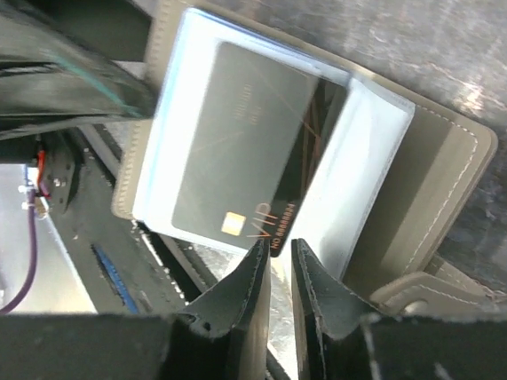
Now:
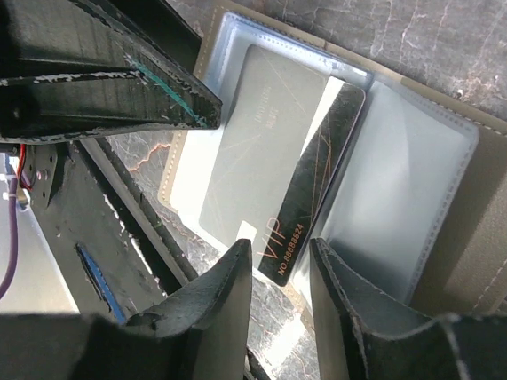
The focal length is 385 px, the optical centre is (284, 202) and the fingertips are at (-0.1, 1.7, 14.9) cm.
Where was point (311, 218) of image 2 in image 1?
[300, 198]
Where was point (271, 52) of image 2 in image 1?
[249, 51]
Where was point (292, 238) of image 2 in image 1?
[284, 217]
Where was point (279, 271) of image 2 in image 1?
[273, 245]
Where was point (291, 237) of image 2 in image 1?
[283, 216]
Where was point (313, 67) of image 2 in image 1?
[296, 67]
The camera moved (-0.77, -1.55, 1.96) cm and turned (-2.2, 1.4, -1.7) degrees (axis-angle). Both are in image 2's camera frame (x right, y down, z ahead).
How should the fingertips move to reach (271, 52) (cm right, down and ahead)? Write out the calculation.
Match in image 1: (249, 51)
Lens distortion: too large to triangulate
Depth ≈ 14.6 cm
Right of the camera = (x - centre x) · depth / focal length = (271 - 284) · 14.6 / 385 = -0.5 cm
Down from the camera = (y - centre y) · depth / focal length = (52 - 202) · 14.6 / 385 = -5.7 cm
From the fingertips = (right, down, depth) - fingertips = (-0.5, -5.7, 14.6) - (-0.1, 1.7, 14.9) = (-0.4, -7.4, -0.3) cm
Would the fingertips close on that exact spot? no
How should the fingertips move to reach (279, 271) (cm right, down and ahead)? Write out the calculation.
Match in image 1: (273, 245)
Lens distortion: small
Without the rotation = (273, 245) rotated by (2.2, -1.4, 1.7) degrees = (263, 230)
Shift in y = 230 - 271 = -41 px
Pixels from centre = 230 - 202 = 28 px
Depth = (focal length · move down - pixels from centre · move ahead) / shift = (385 · (-1.55) - 28 · 1.96) / (-41) = (-596.75 - 54.88) / (-41) = -651.63 / (-41) = 15.9 cm
Right of the camera = (x - centre x) · depth / focal length = (279 - 284) · 15.9 / 385 = -0.2 cm
Down from the camera = (y - centre y) · depth / focal length = (271 - 202) · 15.9 / 385 = 2.8 cm
From the fingertips = (right, down, depth) - fingertips = (-0.2, 2.8, 15.9) - (-0.1, 1.7, 14.9) = (-0.1, 1.1, 1.0) cm
Would the fingertips close on that exact spot? maybe
